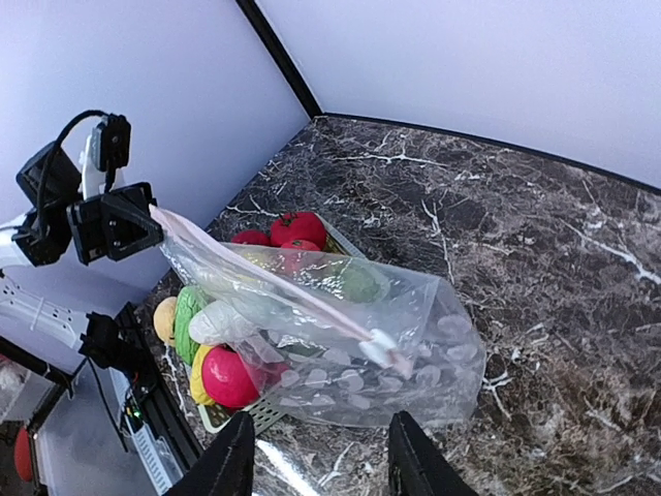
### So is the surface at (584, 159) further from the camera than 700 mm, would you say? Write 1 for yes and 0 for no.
0

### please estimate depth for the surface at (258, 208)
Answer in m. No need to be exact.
0.77 m

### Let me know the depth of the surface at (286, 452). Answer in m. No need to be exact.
0.41 m

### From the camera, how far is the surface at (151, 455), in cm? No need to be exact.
49 cm

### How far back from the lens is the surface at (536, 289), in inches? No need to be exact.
15 in

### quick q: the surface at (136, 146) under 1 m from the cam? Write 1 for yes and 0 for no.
1

